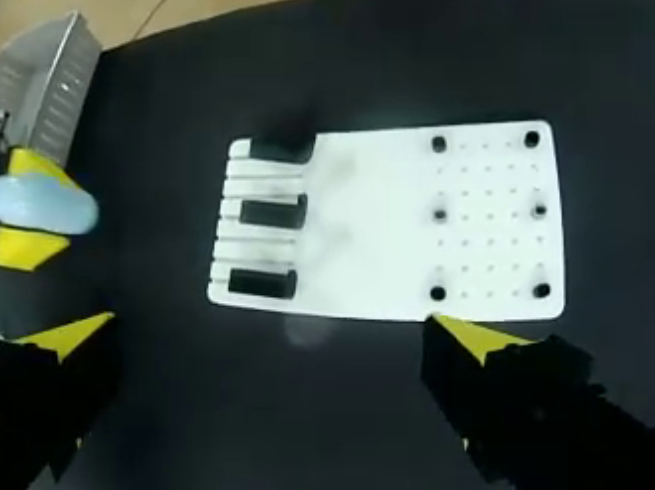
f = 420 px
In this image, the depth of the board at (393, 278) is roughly 32.5 centimetres.
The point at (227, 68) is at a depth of 43.1 centimetres.
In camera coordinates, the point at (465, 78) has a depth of 34.5 centimetres.
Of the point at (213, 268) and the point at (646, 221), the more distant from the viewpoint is the point at (213, 268).
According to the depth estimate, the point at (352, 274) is 33.5 centimetres from the camera.
